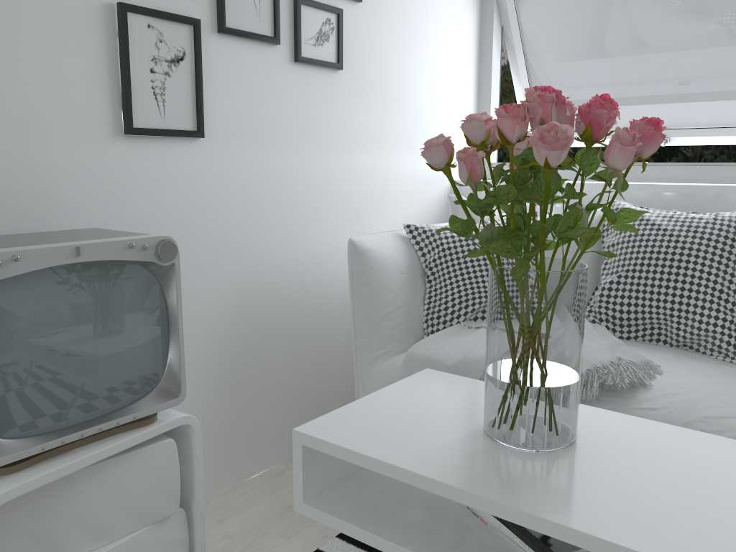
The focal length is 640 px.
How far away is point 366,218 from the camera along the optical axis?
93.0 inches

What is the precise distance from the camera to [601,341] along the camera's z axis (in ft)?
5.82

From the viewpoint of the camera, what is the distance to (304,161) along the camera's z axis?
2068 millimetres

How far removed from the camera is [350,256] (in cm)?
195

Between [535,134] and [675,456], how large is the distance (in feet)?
1.97

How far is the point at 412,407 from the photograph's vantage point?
1.26 meters

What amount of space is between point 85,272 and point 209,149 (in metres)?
0.72

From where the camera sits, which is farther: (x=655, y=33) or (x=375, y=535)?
(x=655, y=33)

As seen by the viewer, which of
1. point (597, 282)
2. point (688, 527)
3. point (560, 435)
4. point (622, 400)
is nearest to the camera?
point (688, 527)

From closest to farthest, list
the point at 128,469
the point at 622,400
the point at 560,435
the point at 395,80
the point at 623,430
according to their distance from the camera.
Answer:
the point at 560,435 < the point at 623,430 < the point at 128,469 < the point at 622,400 < the point at 395,80

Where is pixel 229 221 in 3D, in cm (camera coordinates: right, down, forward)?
(-40, -16, 185)

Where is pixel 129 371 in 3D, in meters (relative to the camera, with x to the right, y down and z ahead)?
(-0.46, 0.18, 1.22)

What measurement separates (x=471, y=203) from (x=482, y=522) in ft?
1.79

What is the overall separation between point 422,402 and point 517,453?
27cm

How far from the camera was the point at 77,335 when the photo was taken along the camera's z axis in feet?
3.69

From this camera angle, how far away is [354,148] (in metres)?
2.26

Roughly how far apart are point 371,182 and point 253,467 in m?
1.08

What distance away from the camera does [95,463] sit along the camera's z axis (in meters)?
1.19

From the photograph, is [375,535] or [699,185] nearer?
[375,535]

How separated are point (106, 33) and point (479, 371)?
124 cm

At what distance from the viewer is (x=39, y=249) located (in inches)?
41.2

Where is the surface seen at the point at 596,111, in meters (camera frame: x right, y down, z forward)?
(0.36, -0.26, 1.00)

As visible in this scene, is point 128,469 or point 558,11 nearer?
point 128,469
